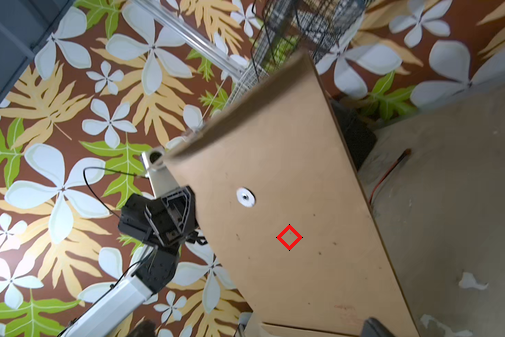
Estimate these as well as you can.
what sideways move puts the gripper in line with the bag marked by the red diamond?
0.034 m right.
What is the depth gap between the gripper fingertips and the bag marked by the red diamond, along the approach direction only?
0.147 m.
